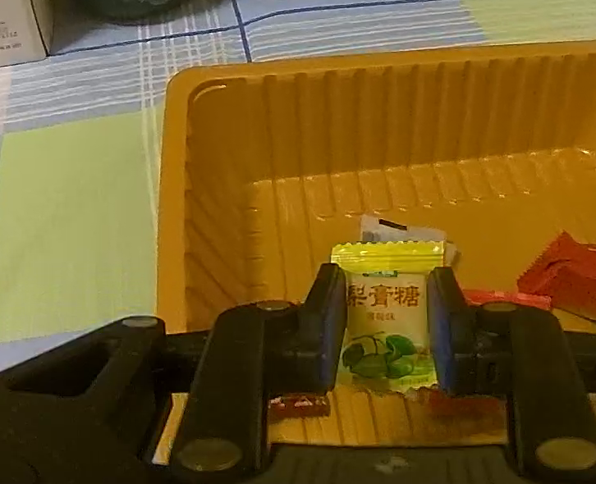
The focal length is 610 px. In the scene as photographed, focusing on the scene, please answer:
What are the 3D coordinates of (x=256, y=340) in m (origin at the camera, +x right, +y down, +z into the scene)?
(-0.007, 0.015, 0.095)

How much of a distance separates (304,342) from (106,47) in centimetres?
37.1

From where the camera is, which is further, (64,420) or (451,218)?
(451,218)

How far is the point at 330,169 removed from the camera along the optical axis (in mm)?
345

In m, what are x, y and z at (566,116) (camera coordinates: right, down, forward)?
(0.158, -0.072, 0.334)

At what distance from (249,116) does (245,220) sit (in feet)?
0.181

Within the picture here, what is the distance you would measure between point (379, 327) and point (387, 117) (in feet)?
0.648

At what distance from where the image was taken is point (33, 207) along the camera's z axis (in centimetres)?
33.7

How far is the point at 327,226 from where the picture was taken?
1.080 ft

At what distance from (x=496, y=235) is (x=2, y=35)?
0.351 metres

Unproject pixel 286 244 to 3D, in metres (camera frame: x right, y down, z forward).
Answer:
(-0.006, 0.002, 0.324)

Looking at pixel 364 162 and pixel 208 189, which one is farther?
pixel 364 162

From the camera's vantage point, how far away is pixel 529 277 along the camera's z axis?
292mm

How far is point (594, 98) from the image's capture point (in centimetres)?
32.5

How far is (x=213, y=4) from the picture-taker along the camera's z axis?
0.440 meters

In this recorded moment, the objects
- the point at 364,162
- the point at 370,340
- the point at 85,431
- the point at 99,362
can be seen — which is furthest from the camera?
the point at 364,162

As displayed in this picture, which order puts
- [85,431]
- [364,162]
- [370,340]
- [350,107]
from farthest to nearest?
[364,162], [350,107], [370,340], [85,431]

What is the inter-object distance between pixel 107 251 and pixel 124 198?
0.118 feet

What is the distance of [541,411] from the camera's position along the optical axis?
7.1 centimetres

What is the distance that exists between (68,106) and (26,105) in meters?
0.033

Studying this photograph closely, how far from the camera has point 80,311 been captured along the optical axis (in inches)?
11.90

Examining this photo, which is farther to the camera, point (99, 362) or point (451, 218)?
point (451, 218)

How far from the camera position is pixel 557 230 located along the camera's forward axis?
321 mm
